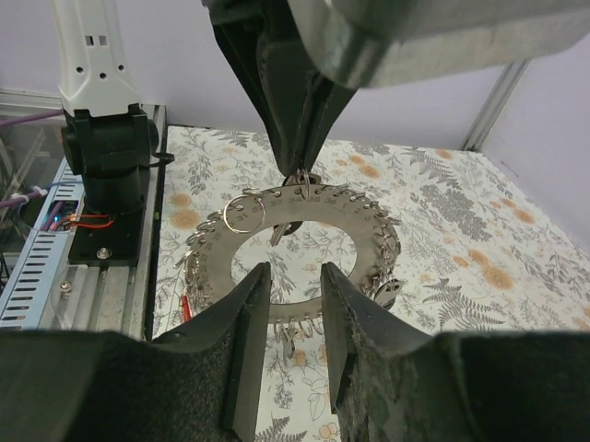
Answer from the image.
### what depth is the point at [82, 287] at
~37.0cm

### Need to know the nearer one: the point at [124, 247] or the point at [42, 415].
the point at [42, 415]

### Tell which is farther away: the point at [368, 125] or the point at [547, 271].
the point at [368, 125]

